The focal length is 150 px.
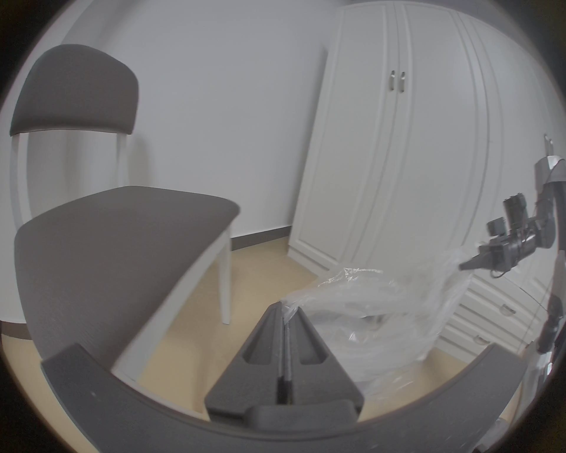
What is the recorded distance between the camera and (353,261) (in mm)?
682

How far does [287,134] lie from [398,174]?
0.676 meters

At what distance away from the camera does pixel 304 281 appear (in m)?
0.793

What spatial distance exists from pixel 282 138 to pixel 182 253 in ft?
3.031

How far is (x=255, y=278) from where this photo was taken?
741 millimetres

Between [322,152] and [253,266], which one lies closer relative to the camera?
[322,152]

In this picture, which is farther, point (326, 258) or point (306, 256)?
point (306, 256)

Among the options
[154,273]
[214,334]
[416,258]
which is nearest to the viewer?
[154,273]

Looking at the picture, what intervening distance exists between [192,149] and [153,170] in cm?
18.5

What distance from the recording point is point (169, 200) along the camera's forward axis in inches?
10.33

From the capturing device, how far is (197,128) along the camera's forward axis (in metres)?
0.523

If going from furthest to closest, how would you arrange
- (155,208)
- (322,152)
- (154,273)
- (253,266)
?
(253,266) → (322,152) → (155,208) → (154,273)

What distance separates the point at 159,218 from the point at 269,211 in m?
0.862

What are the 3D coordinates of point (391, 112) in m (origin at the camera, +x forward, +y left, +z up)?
(0.452, -0.457, 0.481)

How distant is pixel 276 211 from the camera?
1080 mm

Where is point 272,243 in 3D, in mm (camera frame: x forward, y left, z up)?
(1125, 75, -118)

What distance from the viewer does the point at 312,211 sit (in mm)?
814

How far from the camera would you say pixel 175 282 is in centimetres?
11.4

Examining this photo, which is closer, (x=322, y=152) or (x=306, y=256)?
(x=322, y=152)

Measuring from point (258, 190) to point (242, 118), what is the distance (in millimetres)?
407

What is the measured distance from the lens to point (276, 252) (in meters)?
1.021

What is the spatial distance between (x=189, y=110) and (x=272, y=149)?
0.494 metres

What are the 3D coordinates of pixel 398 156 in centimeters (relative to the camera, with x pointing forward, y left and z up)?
(48.3, -46.3, 28.4)
